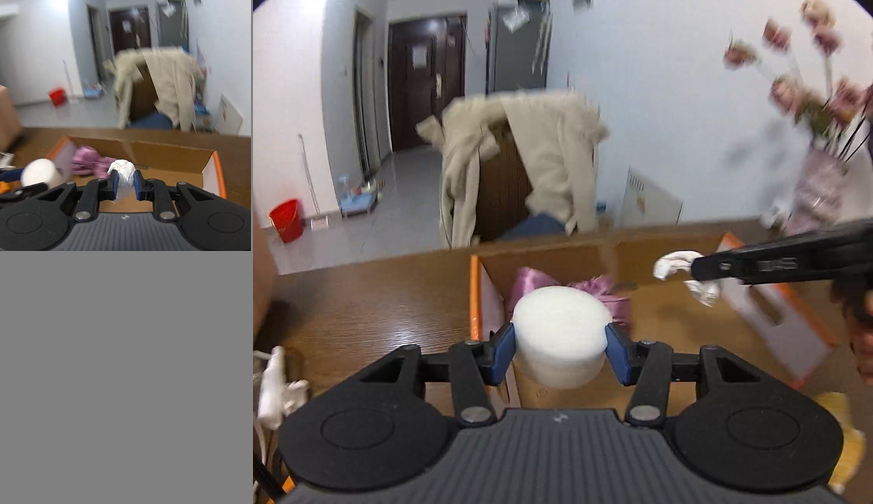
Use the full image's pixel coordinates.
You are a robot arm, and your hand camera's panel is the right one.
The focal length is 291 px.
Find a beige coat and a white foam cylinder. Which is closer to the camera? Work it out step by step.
Beige coat: at (540, 155), depth ≈ 85.1 cm
White foam cylinder: at (559, 333), depth ≈ 13.0 cm
Comparison: 13.0 < 85.1
Closer to the camera: white foam cylinder
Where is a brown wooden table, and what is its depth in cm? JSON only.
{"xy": [370, 295], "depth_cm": 31.0}
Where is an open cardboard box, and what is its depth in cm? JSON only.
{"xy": [664, 310], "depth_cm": 32.6}
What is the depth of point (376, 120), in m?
2.884
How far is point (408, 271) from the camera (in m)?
0.356
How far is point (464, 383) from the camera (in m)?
0.074
